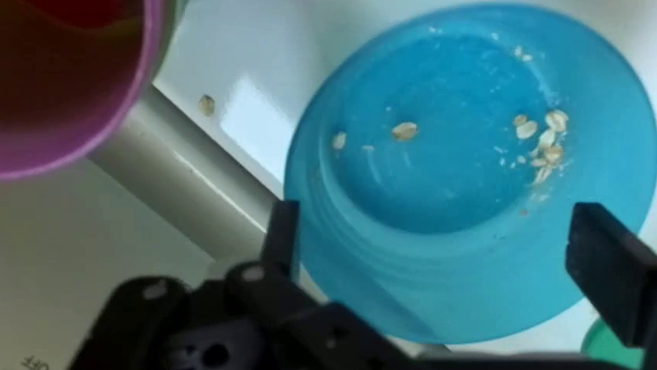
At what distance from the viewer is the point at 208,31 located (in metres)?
0.204

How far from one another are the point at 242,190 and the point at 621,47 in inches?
6.15

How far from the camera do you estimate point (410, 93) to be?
211 mm

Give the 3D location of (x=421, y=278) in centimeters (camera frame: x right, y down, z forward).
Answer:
(3.7, 3.7, 22.9)

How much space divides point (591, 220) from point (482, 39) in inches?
3.13

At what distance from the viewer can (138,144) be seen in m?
0.219

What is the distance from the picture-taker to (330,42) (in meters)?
0.207

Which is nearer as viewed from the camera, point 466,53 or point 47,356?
point 47,356

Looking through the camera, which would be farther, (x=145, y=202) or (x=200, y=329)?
(x=145, y=202)

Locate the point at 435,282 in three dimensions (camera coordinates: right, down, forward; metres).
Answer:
(0.042, 0.038, 0.228)

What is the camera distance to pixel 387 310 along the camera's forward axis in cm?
21.7

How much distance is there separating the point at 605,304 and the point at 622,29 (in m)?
0.117

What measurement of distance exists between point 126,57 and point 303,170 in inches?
2.71

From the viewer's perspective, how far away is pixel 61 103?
0.471ft

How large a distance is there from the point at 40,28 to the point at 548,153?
0.591 ft

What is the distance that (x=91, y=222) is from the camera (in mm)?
190

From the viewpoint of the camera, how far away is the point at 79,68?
16.3 centimetres

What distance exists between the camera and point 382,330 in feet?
0.689

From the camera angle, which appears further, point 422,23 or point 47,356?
point 422,23

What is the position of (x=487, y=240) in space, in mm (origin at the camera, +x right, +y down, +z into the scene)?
(64, 22, 231)

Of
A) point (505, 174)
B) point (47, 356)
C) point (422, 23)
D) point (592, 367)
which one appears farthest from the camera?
point (505, 174)

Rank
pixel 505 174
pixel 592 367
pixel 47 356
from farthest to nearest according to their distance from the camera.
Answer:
pixel 505 174 > pixel 47 356 > pixel 592 367

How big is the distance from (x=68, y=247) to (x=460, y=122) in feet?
0.472
